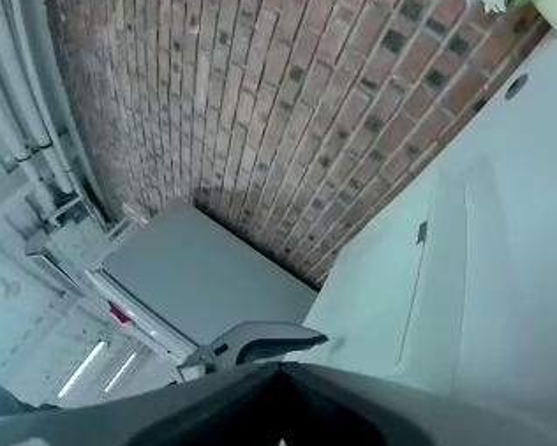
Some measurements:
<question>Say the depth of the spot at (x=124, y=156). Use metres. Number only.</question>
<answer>1.444</answer>
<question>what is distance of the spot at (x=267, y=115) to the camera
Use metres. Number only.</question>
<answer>0.784</answer>
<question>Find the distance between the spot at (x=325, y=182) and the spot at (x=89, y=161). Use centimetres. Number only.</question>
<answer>195.4</answer>
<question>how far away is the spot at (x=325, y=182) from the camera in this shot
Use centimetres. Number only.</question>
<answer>85.2</answer>
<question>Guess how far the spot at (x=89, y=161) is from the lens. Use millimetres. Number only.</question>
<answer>1825</answer>
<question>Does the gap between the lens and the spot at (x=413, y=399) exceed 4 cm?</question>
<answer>yes</answer>
